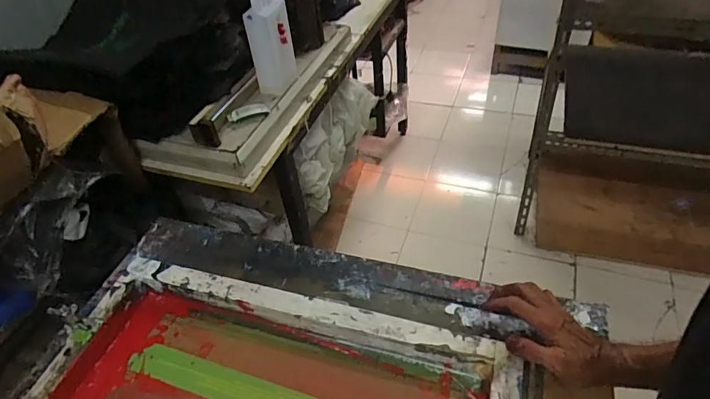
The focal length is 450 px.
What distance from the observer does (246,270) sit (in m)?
0.683

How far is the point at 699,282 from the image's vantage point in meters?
1.465

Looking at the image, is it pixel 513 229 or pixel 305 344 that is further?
pixel 513 229

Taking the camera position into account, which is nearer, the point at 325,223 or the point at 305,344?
the point at 305,344

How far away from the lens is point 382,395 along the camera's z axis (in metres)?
0.543

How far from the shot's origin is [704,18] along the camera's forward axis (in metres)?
1.006

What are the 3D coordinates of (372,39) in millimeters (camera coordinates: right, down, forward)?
(56, -521, 1470)

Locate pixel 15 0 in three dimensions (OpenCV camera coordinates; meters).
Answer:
(-0.854, -0.501, 1.109)

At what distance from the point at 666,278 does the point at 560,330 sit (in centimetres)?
123.8

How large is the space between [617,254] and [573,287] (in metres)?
0.213

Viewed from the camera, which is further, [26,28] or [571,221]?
[571,221]

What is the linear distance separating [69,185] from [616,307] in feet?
5.161

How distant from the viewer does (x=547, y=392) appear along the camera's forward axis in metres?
0.530

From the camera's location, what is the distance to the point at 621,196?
68.18 inches

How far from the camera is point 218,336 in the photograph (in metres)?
0.611

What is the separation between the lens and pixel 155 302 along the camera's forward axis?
64.5cm

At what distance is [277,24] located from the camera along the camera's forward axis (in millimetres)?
956

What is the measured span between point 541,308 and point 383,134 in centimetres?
136.1

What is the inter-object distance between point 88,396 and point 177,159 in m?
0.517

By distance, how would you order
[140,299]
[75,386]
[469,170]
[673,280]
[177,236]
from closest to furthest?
[75,386], [140,299], [177,236], [673,280], [469,170]

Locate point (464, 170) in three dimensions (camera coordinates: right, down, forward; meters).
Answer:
(0.474, -0.125, 1.974)

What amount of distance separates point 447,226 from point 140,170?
45.80 inches

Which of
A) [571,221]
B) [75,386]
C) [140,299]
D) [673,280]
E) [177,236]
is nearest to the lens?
[75,386]
